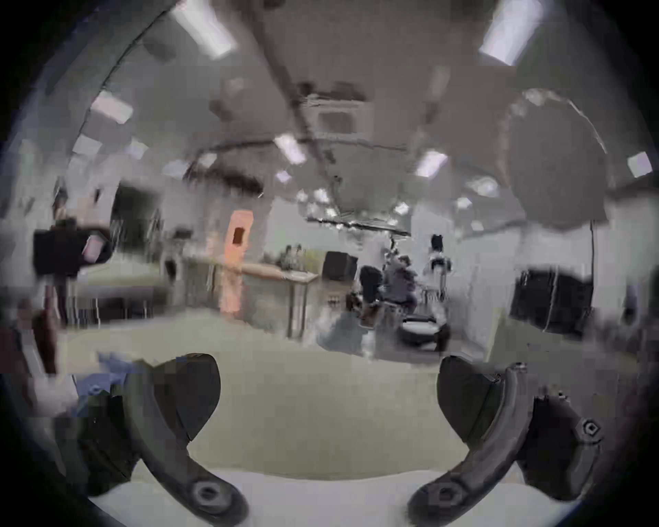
> pixel (491, 191) further from lens than pixel (455, 145)
Yes or no?
yes
> closer one? pixel (194, 169) / pixel (471, 278)
pixel (471, 278)
> Give me the range from the camera to pixel (419, 286). In feet, please.
~7.2 ft
> What's the distance to pixel (267, 301) from the camera position in feet?
~12.5 ft
> what is distance between pixel (194, 169) and pixel (419, 286)
In feet, please.
~27.4 ft
> How far into the scene is pixel (294, 318), counting from the camera in feet?
~9.9 ft
